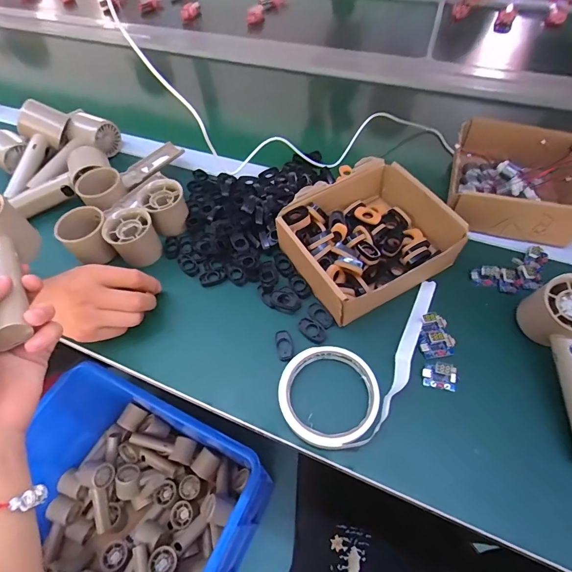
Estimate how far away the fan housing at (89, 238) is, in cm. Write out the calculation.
Endpoints: (55, 224), (116, 255)
True span ≈ 8.5 cm
Span in pixels = √((116 − 55)² + (255 − 224)²) = 68 px
Focal length ≈ 360 px
Depth = focal length × true span / span in pixels = 360 × 8.5 / 68 = 45.0 cm
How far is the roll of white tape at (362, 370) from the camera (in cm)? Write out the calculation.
Endpoints: (277, 388), (432, 299)
True span ≈ 17.9 cm
Span in pixels = √((432 − 277)² + (388 − 299)²) = 179 px
Depth = focal length × true span / span in pixels = 360 × 17.9 / 179 = 36.0 cm
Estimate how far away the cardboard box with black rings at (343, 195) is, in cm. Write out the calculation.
Endpoints: (301, 276), (440, 198)
True span ≈ 18.6 cm
Span in pixels = √((440 − 301)² + (276 − 198)²) = 159 px
Depth = focal length × true span / span in pixels = 360 × 18.6 / 159 = 42.1 cm
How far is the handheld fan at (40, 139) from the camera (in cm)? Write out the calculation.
Endpoints: (39, 102), (10, 198)
True span ≈ 14.9 cm
Span in pixels = √((39 − 10)² + (198 − 102)²) = 100 px
Depth = focal length × true span / span in pixels = 360 × 14.9 / 100 = 53.6 cm
